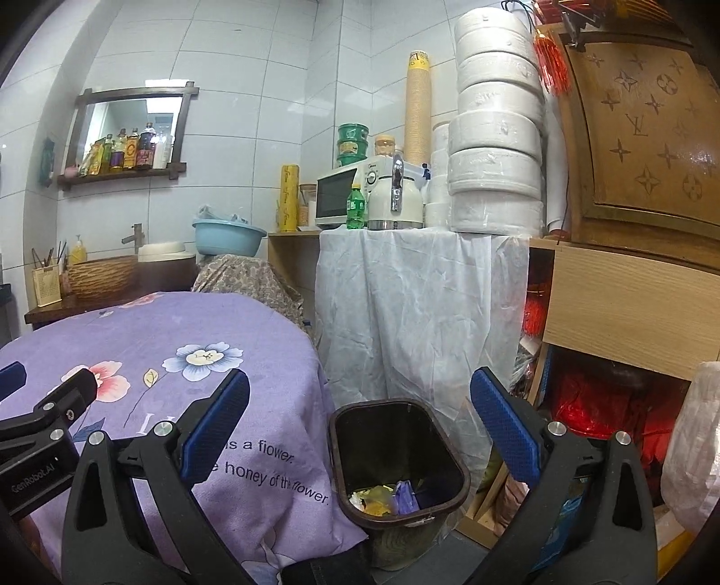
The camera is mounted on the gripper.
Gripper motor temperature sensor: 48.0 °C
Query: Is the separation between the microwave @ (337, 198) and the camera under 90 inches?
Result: yes
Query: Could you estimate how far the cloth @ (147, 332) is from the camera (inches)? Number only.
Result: 17.4
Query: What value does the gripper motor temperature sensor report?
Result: 48.0 °C
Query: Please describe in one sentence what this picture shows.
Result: The picture shows a cramped, white-tiled room with a purple floral cover on the left, a dark bin on the floor, and a counter draped in white that holds a microwave, a kettle and a stack of large white rolls, with gripper jaws in the foreground.
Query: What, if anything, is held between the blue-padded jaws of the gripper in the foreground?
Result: Nothing; the jaws are empty.
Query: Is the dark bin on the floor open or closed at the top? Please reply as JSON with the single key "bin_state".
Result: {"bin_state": "open"}
